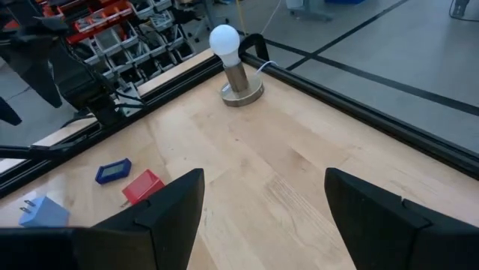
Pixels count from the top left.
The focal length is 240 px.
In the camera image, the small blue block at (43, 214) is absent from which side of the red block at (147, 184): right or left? Right.
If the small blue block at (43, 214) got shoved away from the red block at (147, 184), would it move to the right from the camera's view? No.
